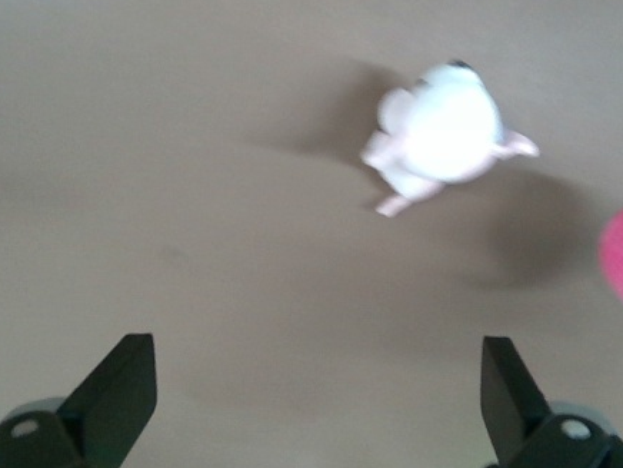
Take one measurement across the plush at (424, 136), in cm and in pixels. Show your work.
Physical size ≈ 13.6 cm
Edge pixels: (365, 162), (496, 106)
Apparent size = √((496 − 365)² + (162 − 106)²) = 142 px
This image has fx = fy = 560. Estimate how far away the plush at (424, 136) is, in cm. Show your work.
Distance from the camera = focal length × physical size ÷ apparent size = 560 × 13.6 ÷ 142 = 53.6 cm
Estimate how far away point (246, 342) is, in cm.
66.0
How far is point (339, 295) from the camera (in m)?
0.674
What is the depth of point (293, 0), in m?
0.605
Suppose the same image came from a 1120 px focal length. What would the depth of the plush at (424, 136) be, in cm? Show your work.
Distance from the camera = focal length × physical size ÷ apparent size = 1120 × 13.6 ÷ 142 = 107.3 cm
